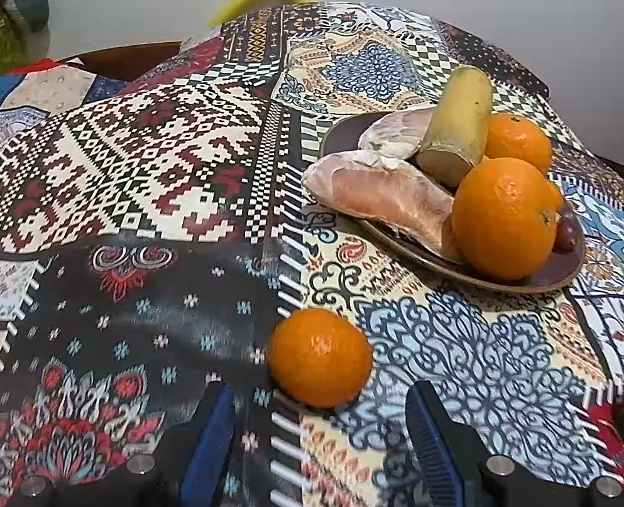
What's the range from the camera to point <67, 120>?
Roughly 25.6 centimetres.

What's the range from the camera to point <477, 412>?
Roughly 13.7 centimetres.

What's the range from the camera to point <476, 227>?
Roughly 16.9 centimetres.

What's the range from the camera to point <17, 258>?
Roughly 18.3 centimetres.

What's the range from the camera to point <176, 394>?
Roughly 12.7 centimetres.

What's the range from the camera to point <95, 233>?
Roughly 18.0 centimetres.

